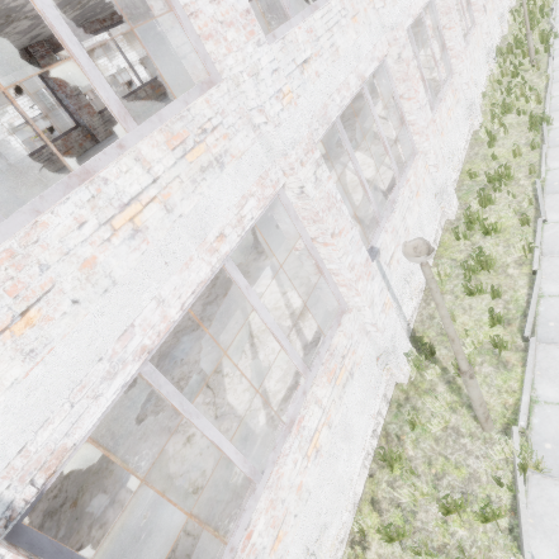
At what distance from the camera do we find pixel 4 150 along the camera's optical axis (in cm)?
2853

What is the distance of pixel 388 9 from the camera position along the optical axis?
681 centimetres

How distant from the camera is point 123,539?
5.89 m

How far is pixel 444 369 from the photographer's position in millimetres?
6682

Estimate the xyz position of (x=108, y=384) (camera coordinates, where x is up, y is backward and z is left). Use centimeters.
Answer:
(-76, -312, 125)

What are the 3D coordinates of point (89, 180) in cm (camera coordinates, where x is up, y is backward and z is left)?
(75, -303, 140)

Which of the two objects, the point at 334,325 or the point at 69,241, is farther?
the point at 334,325

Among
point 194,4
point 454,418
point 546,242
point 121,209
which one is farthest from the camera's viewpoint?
point 546,242

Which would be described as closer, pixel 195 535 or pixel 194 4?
pixel 194 4

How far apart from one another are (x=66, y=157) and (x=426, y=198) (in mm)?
10989

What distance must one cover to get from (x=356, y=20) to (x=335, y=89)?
5.37ft

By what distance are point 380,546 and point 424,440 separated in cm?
148

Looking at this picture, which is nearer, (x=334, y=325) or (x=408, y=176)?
(x=334, y=325)

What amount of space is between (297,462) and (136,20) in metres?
16.3

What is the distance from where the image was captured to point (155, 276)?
11.2 ft

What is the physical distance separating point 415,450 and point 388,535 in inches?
47.7

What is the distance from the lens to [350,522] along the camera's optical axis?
5560 millimetres

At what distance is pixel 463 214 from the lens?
28.4 ft

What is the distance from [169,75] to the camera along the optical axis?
51.6 ft

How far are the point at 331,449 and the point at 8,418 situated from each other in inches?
151

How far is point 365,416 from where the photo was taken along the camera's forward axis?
241 inches

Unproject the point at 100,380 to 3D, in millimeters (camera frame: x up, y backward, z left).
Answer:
(-718, -3079, 1288)

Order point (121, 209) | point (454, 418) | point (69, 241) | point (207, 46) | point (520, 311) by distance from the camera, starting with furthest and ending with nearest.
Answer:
point (520, 311), point (454, 418), point (207, 46), point (121, 209), point (69, 241)
